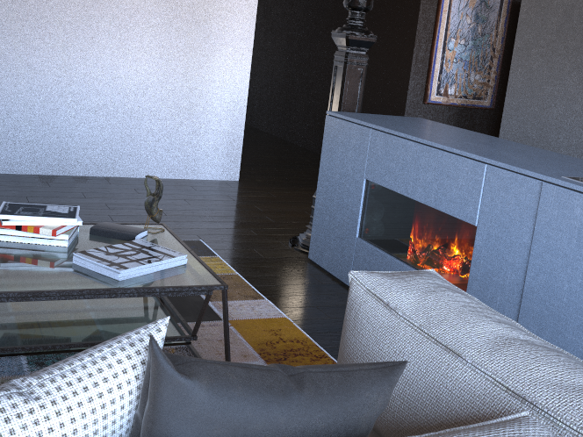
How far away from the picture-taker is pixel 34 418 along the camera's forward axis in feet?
3.38

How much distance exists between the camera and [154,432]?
3.57 ft

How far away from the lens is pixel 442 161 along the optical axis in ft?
10.6

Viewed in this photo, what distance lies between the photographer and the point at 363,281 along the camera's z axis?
76.2 inches

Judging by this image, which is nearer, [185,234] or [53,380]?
[53,380]

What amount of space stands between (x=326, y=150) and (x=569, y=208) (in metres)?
1.77

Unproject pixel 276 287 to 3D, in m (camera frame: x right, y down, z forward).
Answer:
(-0.07, 0.34, 3.83)

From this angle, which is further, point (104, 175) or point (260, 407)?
point (104, 175)

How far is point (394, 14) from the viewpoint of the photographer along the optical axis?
7.02m

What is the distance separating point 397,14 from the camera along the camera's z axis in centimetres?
698

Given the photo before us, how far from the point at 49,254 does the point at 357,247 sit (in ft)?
5.54

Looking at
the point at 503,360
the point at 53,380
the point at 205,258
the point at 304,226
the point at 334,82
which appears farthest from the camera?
the point at 304,226

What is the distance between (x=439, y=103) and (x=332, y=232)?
3245mm

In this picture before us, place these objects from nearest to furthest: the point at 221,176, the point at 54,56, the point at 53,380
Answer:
the point at 53,380 → the point at 54,56 → the point at 221,176

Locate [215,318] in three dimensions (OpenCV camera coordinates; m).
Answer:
(-0.32, 0.42, 3.30)

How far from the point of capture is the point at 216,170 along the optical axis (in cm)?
627

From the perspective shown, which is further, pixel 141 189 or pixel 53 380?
pixel 141 189

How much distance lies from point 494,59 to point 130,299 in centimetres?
516

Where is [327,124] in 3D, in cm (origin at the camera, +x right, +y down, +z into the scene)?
(19, -51, 415)

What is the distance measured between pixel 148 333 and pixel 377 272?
0.92 meters

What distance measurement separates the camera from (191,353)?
116 inches

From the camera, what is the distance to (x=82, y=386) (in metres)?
1.09

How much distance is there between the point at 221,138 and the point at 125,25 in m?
1.15
